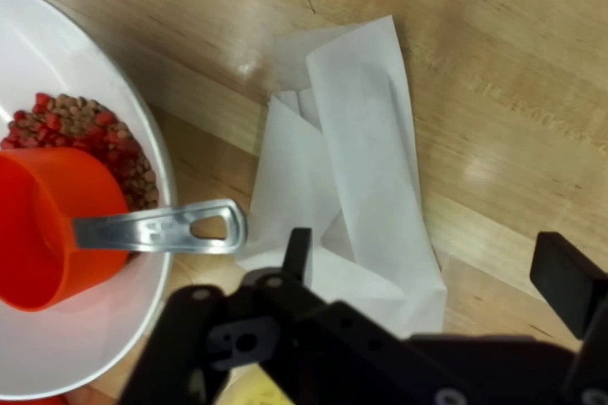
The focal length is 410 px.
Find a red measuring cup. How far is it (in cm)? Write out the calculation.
Pixel: (95, 186)
Opposite edges: (58, 147), (58, 302)
Span in pixels = 302 − 147 = 155 px
True span ≈ 6.9 cm
Depth = focal length × true span / span in pixels = 410 × 6.9 / 155 = 18.3 cm
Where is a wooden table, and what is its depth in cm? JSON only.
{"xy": [551, 140], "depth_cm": 20.0}
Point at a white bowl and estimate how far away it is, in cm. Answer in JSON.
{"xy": [50, 359], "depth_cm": 18.9}
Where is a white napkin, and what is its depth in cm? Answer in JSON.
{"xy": [360, 169], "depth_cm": 20.3}
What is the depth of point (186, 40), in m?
0.213
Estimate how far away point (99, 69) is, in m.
0.187
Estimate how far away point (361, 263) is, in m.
0.223
